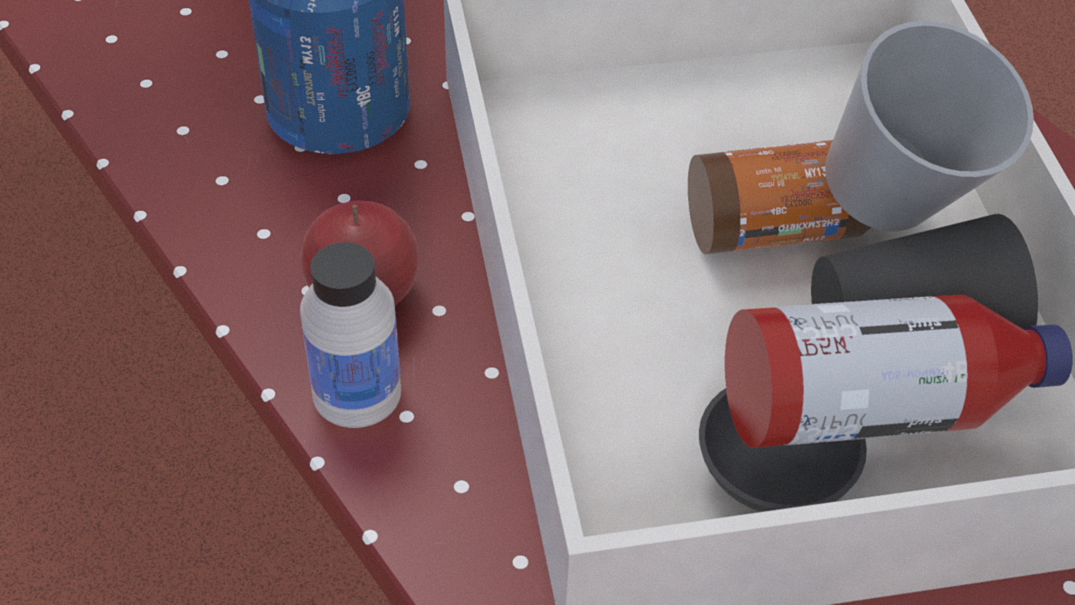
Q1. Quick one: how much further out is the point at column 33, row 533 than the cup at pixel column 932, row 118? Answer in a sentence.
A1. The point at column 33, row 533 is 69.5cm farther back.

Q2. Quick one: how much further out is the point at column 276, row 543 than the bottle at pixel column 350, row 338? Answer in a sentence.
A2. The point at column 276, row 543 is 78.7cm farther back.

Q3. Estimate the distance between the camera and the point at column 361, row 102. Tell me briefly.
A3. Somewhere near 88.0cm.

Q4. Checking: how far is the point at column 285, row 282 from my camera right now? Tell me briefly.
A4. 84.3cm.

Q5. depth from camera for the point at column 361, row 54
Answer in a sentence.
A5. It's about 85.6cm away.

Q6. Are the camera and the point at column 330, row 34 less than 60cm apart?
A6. no

